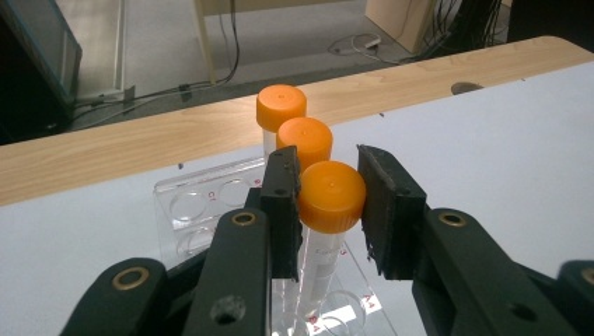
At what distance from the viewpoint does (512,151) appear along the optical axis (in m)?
0.280

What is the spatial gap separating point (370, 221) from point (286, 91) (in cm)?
6.7

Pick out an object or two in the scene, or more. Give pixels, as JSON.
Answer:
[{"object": "clear rack", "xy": [202, 210]}]

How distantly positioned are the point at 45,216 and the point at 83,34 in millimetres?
2165

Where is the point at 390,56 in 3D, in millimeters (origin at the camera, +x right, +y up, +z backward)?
(551, 641, -1755)

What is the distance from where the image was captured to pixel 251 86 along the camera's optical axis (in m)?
1.518

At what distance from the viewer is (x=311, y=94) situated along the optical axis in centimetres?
36.6

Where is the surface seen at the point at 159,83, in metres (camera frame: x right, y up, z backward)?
(-0.688, 0.424, -1.528)

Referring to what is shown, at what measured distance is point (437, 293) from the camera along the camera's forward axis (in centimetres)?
7.0

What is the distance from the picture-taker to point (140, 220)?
0.221 m

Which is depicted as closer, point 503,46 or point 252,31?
point 503,46

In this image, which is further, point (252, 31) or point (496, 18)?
point (252, 31)

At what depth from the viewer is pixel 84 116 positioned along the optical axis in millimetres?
1332

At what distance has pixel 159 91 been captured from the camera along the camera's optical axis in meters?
1.474

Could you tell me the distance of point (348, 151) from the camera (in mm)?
274

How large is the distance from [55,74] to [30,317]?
4.409ft

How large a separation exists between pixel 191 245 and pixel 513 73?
47.0 cm

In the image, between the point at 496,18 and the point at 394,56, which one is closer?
the point at 496,18
